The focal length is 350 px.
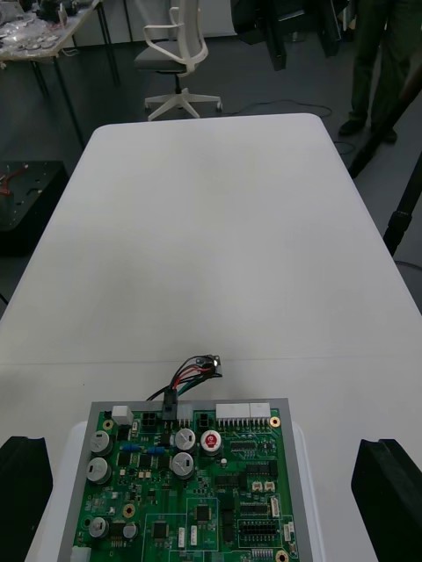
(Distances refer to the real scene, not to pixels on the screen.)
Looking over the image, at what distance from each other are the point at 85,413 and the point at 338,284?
46.6 centimetres

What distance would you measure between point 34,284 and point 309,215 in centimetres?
58.5

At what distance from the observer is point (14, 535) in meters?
0.077

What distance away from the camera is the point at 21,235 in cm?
173.2

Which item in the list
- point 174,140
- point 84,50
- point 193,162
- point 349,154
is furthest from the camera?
point 84,50

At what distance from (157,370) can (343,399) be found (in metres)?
0.270

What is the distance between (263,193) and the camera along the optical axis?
82.1 cm

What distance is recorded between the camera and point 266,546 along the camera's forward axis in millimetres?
256

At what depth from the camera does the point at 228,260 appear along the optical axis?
679mm

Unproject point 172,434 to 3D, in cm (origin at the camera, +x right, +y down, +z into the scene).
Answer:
(-3.0, 13.8, 31.1)

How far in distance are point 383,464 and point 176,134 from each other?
3.641ft

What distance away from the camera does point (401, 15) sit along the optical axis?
72.16 inches

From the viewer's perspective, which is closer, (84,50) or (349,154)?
(349,154)

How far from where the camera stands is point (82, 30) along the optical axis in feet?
12.964

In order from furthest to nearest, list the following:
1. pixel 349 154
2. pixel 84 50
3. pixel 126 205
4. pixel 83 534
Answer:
pixel 84 50, pixel 349 154, pixel 126 205, pixel 83 534

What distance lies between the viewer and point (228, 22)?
4036 mm

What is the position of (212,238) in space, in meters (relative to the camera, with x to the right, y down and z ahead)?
(0.013, -0.091, 0.724)

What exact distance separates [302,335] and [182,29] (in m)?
2.486

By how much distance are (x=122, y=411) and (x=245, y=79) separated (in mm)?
3687

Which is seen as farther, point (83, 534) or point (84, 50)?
point (84, 50)

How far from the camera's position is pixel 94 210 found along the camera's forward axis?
0.821 meters

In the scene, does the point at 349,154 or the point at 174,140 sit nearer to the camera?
the point at 174,140

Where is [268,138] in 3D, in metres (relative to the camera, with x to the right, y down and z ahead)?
(0.184, -0.423, 1.012)
